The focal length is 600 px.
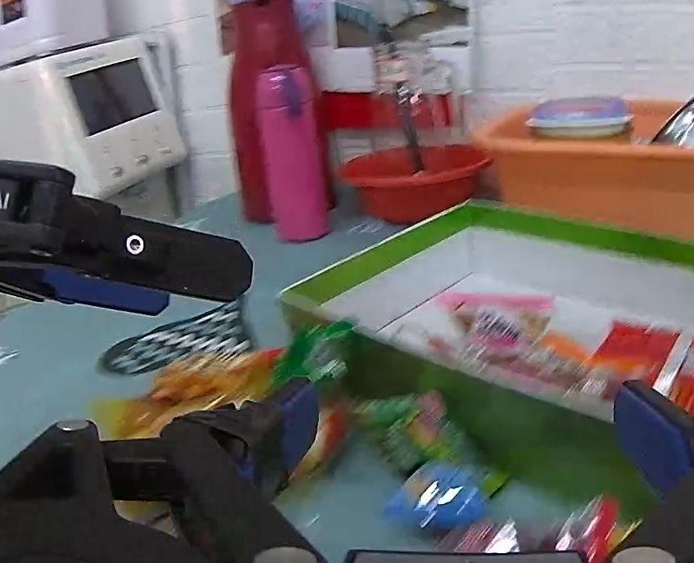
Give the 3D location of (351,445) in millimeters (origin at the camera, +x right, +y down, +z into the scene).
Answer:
(1, 97, 355)

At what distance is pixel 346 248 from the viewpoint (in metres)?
0.662

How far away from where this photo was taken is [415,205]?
0.670 m

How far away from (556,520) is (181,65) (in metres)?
0.885

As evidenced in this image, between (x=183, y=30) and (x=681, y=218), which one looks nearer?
(x=681, y=218)

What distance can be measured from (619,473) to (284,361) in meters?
0.182

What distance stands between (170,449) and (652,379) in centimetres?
29.4

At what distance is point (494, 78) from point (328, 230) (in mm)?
284

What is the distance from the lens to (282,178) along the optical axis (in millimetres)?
672

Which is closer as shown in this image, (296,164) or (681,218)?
(681,218)

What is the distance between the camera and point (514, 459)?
11.38 inches

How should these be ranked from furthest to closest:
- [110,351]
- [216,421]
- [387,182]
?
[387,182] > [110,351] > [216,421]

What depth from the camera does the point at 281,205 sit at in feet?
2.252

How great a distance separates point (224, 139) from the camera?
3.104 ft

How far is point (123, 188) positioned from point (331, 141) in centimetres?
31.8

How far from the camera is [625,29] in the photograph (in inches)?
24.64

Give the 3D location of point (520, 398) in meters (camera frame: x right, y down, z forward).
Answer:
(0.077, 0.054, 0.267)

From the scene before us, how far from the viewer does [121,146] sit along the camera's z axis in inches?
33.48

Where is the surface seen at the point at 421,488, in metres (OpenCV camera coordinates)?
(0.032, 0.097, 0.275)

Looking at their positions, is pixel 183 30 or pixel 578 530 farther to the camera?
pixel 183 30

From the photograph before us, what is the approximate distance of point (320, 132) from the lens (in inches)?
28.99

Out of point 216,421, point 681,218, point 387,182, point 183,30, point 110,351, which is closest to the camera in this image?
point 216,421

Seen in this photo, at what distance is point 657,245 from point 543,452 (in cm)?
20.8
